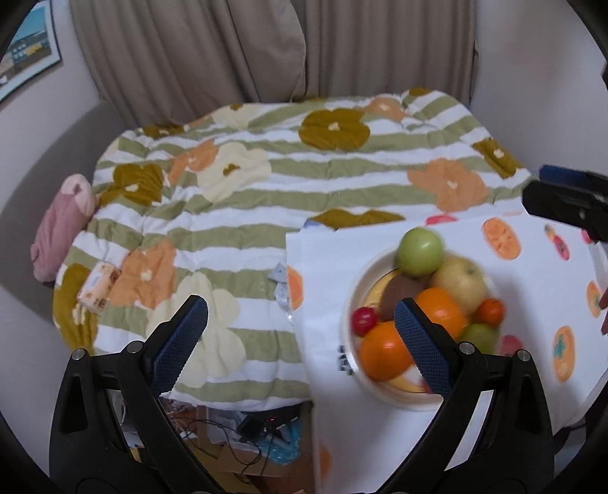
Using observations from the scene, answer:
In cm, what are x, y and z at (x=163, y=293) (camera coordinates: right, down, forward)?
(-34.4, 15.1, 49.6)

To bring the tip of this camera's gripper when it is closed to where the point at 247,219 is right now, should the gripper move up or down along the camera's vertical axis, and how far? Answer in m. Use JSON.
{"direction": "up", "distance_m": 0.071}

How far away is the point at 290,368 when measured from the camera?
447 millimetres

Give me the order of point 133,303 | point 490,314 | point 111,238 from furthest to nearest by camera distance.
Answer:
point 111,238 > point 133,303 > point 490,314

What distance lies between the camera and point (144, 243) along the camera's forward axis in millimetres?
608

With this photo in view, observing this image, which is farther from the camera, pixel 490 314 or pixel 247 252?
pixel 247 252

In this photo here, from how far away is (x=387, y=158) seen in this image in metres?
0.697

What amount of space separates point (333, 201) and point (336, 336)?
44.6cm

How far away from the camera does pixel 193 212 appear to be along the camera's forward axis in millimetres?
665

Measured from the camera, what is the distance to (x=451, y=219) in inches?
13.00

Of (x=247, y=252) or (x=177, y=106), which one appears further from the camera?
(x=177, y=106)

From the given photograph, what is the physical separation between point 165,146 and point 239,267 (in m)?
0.739

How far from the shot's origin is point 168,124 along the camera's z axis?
107.9 cm

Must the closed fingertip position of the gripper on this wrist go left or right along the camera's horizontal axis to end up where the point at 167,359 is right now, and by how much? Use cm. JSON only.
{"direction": "left", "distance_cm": 5.2}

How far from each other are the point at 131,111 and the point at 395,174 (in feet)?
4.594

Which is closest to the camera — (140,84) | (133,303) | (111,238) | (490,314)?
(490,314)

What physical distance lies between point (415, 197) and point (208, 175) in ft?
2.161

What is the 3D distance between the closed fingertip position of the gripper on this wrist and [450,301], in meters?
0.141

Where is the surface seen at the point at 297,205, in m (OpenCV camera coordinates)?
(-0.011, -0.078, 0.640)

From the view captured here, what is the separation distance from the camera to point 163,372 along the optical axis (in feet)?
0.216

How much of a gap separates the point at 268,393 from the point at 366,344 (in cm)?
41.1

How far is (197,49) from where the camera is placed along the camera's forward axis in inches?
29.79

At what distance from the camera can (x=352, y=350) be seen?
20.0 centimetres

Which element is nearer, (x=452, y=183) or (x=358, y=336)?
(x=358, y=336)

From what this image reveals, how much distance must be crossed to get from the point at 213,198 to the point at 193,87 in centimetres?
75.7

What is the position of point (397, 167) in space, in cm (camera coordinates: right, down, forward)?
(30.1, -20.5, 66.8)

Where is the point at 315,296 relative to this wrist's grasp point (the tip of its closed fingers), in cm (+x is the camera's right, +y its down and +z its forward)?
(1.7, 4.2, 14.3)
